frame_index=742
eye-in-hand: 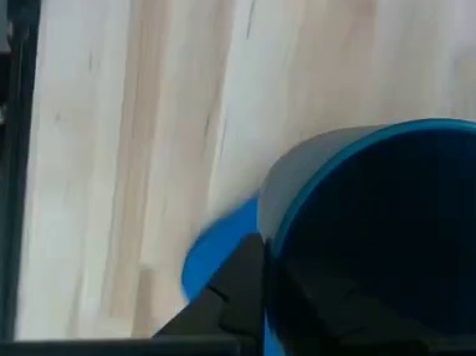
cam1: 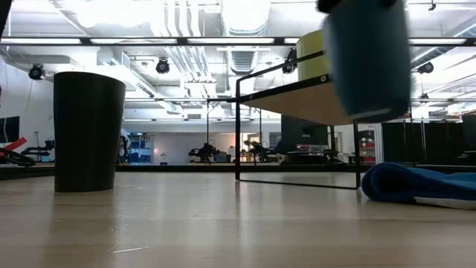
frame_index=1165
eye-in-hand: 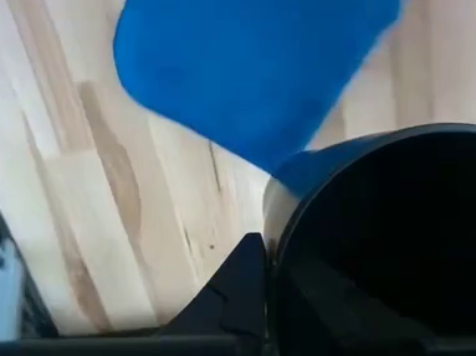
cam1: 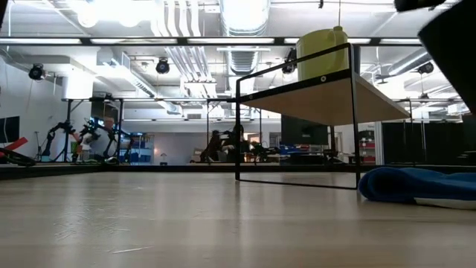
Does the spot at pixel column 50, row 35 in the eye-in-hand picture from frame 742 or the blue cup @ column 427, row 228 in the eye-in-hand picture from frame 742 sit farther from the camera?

spot at pixel column 50, row 35 in the eye-in-hand picture from frame 742

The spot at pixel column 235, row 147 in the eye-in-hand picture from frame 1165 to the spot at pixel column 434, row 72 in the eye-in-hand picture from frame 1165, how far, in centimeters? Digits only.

13.9

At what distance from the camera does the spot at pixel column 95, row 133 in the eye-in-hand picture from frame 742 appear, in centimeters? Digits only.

29.1

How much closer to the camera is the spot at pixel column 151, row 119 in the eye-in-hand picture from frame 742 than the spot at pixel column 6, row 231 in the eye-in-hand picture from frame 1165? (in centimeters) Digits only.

4.3

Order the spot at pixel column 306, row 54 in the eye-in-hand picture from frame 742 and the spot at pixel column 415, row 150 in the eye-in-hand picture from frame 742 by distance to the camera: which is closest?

spot at pixel column 415, row 150 in the eye-in-hand picture from frame 742

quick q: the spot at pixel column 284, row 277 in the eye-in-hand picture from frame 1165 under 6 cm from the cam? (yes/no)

No.

